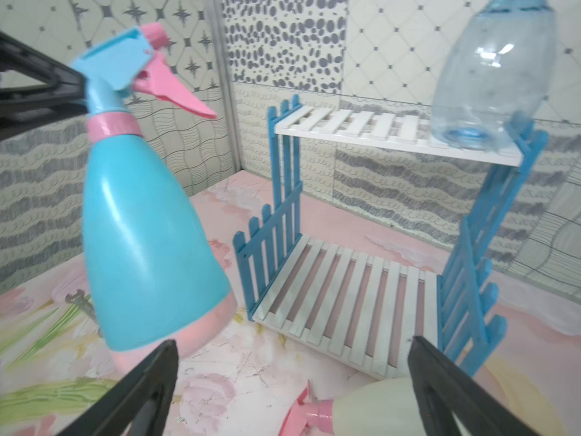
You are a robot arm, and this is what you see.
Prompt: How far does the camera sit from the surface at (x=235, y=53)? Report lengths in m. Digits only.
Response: 0.695

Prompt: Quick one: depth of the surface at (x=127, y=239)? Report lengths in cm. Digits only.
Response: 14.2

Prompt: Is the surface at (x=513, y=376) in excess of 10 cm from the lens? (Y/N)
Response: Y

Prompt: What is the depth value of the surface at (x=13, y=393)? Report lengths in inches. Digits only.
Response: 13.6

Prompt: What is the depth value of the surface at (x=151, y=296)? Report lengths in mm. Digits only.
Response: 143

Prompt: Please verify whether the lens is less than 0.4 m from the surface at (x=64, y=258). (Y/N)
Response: N

